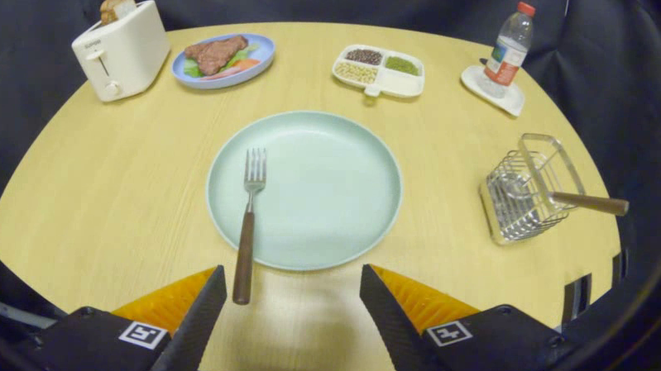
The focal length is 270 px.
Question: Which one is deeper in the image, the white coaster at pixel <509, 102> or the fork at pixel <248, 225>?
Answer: Probably the white coaster.

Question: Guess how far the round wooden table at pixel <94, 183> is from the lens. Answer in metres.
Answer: The depth is 0.263 metres.

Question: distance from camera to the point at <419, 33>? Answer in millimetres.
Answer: 619 millimetres or so.

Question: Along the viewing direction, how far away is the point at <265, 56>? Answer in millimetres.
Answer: Its depth is about 442 millimetres.

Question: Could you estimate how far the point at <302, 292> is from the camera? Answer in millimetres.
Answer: The point at <302, 292> sits about 226 millimetres away.

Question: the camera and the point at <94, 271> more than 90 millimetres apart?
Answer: Yes.

